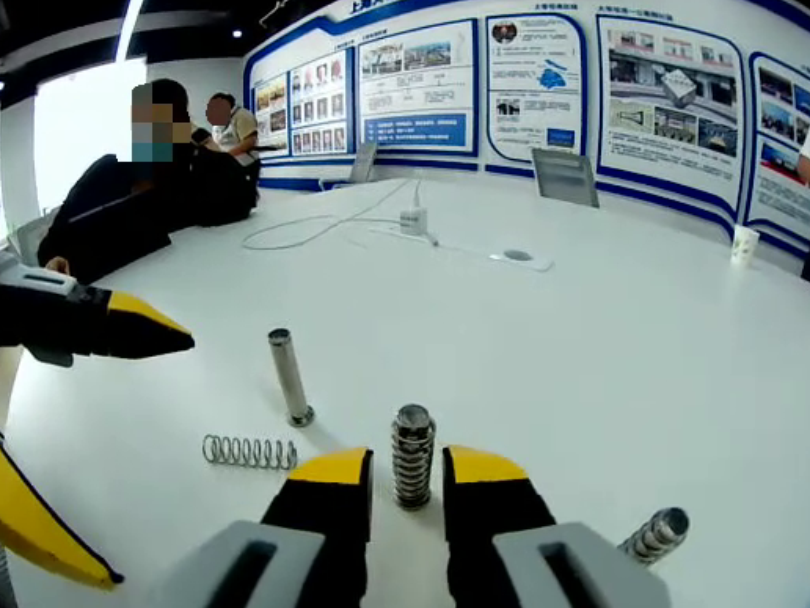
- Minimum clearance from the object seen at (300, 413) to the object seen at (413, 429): 7 cm
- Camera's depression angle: 28 deg
